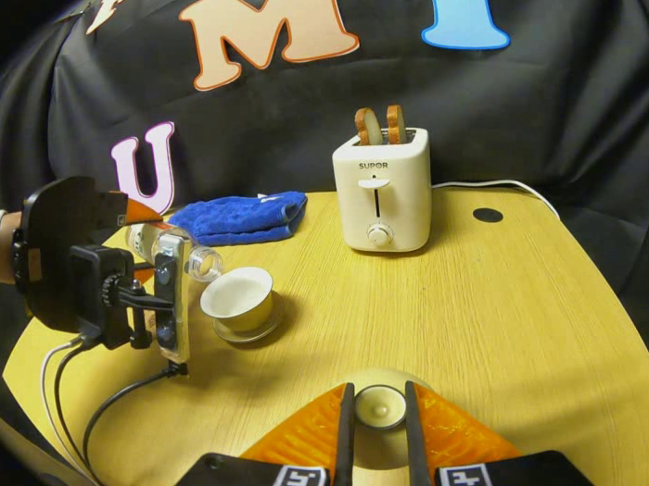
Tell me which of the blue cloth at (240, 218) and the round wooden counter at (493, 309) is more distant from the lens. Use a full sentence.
Looking at the blue cloth at (240, 218) and the round wooden counter at (493, 309), the one further back is the blue cloth.

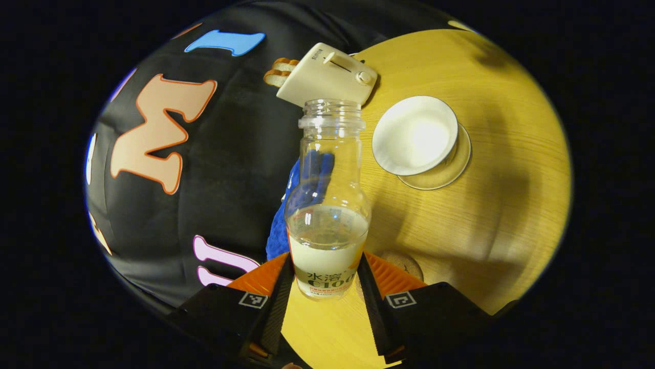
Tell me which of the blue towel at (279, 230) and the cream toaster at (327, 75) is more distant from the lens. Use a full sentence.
Looking at the blue towel at (279, 230) and the cream toaster at (327, 75), the one further back is the blue towel.

